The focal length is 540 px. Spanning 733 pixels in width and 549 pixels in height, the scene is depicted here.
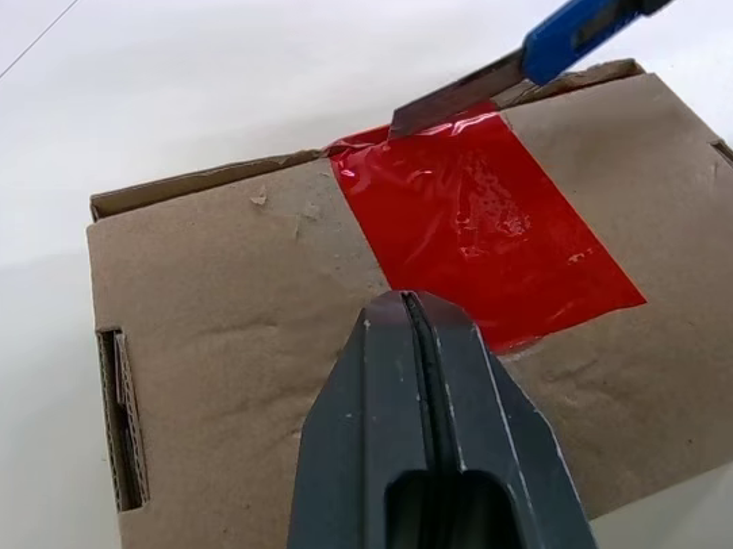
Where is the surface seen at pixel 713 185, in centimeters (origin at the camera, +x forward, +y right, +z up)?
(12.5, 8.3, 2.1)

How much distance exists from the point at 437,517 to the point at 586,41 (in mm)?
131

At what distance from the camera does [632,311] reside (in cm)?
11.0

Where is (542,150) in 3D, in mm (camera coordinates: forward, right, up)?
(136, 45, 32)

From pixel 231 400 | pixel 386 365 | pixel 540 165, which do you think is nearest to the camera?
pixel 386 365

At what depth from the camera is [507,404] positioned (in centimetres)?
6.4

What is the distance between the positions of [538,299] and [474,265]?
0.051 ft

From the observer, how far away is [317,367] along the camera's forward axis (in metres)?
0.098

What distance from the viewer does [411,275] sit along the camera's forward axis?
114 millimetres

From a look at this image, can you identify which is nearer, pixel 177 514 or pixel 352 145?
pixel 177 514

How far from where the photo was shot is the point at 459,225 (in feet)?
0.404

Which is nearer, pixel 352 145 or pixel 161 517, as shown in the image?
pixel 161 517

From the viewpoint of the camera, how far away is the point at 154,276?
11.2cm

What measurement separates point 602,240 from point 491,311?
0.035 metres

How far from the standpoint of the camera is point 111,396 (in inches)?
3.89

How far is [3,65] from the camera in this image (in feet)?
0.889

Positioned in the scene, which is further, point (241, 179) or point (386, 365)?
point (241, 179)

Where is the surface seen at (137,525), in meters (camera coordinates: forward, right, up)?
(0.086, -0.037, -0.041)

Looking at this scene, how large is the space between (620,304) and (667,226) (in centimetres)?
2.6

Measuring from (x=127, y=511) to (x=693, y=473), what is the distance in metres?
0.097

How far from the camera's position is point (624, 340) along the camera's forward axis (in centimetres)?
10.6

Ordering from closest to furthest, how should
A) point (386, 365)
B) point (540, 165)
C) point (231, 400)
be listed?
point (386, 365)
point (231, 400)
point (540, 165)

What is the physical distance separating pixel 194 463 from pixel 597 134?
0.122m
